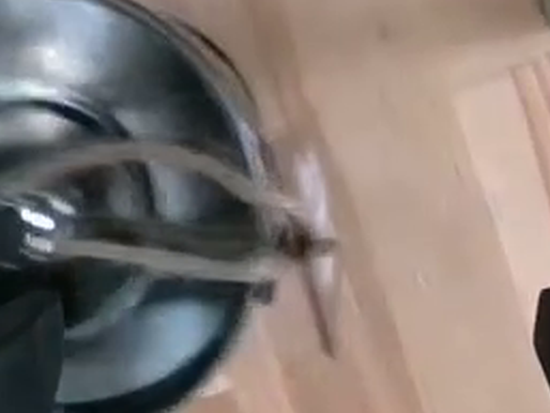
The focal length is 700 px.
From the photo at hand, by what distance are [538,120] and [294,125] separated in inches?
2.63

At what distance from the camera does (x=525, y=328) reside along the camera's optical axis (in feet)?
0.68

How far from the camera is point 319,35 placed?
186 millimetres

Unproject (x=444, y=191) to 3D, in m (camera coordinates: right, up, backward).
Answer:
(0.047, 0.004, -0.197)

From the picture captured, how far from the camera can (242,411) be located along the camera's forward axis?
208 millimetres

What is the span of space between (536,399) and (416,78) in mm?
103

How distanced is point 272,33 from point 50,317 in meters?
0.11

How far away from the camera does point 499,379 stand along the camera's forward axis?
21.0cm

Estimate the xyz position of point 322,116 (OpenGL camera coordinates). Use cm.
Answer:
(1.2, 2.5, -19.1)

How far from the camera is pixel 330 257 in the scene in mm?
199

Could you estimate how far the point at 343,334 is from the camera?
0.20m

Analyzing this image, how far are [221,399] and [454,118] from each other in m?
0.10

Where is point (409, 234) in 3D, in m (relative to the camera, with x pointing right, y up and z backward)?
(0.038, -0.008, -0.199)

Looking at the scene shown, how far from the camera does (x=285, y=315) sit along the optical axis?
0.20m

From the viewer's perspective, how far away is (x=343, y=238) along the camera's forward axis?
0.650 ft

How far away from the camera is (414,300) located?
20.3 centimetres

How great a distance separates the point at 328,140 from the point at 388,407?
0.272 feet
